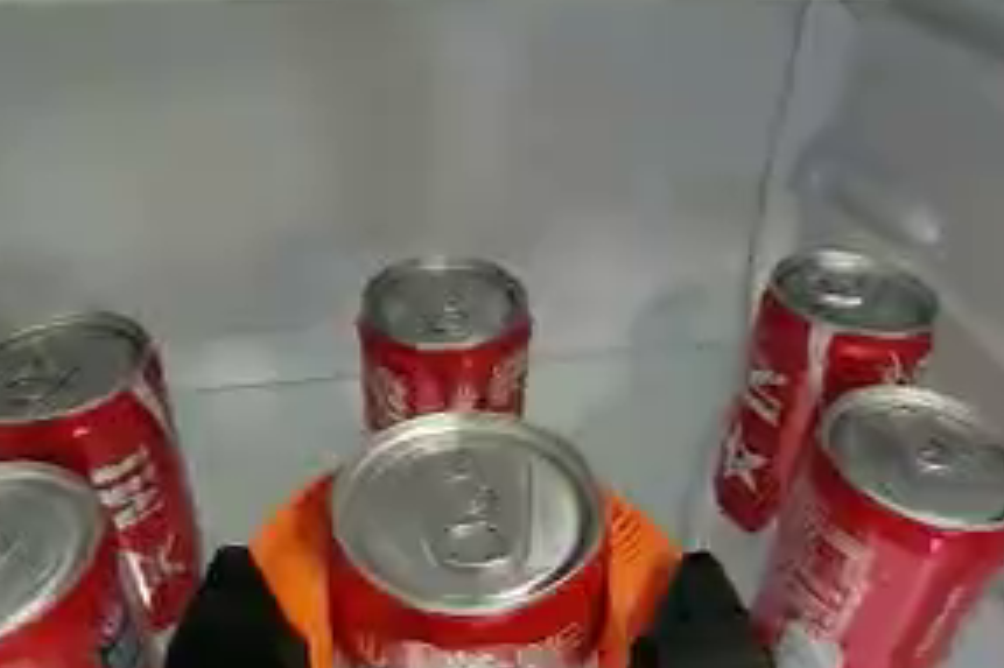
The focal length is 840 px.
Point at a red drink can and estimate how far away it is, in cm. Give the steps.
Pixel: (439, 316)
Edges: (363, 346), (530, 334)
Span in the image = √((530 − 363)² + (346 − 334)²) = 167 px
Physical span ≈ 5.3 cm
Depth = focal length × physical span ÷ span in the image = 840 × 5.3 ÷ 167 = 26.7 cm
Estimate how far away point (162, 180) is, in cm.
36.6
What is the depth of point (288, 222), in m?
0.388
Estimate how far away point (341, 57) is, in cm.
35.0
